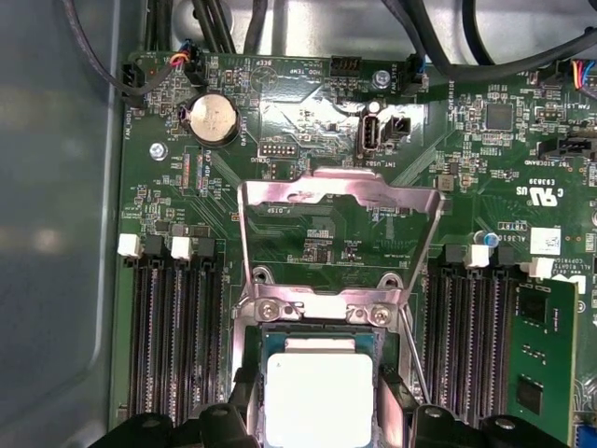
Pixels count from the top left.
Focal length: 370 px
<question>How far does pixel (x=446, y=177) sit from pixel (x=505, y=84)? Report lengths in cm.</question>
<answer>The distance is about 4.9 centimeters.</answer>
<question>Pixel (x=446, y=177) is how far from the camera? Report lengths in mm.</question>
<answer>157 millimeters or so.</answer>
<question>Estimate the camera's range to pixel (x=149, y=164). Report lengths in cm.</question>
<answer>Looks like 15.9 centimeters.</answer>
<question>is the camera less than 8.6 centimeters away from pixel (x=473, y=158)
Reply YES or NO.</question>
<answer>NO.</answer>
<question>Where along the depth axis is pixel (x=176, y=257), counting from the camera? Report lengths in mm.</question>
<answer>Pixel (x=176, y=257) sits about 142 millimeters away.</answer>
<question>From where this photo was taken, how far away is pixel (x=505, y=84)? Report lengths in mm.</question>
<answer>Estimated at 159 millimeters.</answer>
